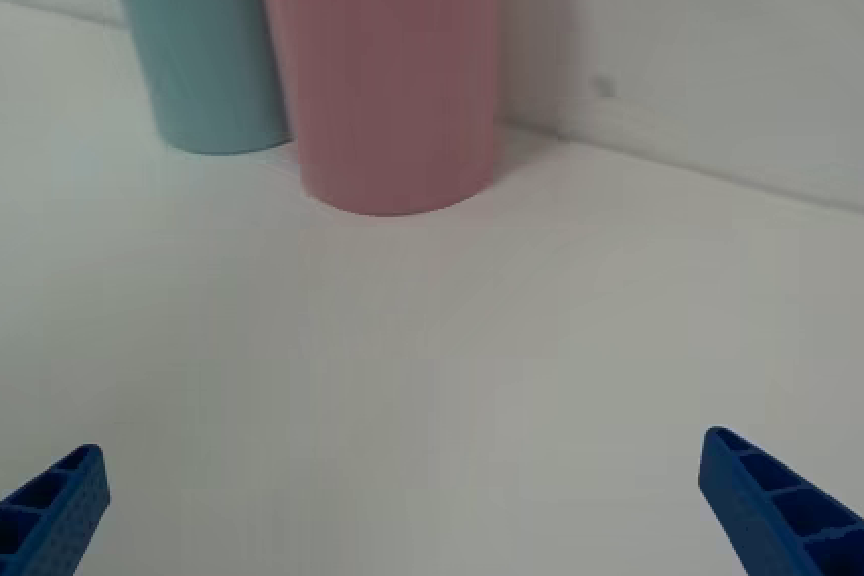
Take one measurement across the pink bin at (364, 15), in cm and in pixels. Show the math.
Actual span ≈ 14.2 cm
Opposite edges: (268, 15), (495, 15)
Span in the image = 495 - 268 = 227 px
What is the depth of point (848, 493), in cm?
33.9
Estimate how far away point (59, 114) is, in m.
0.720
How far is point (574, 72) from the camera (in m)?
0.574
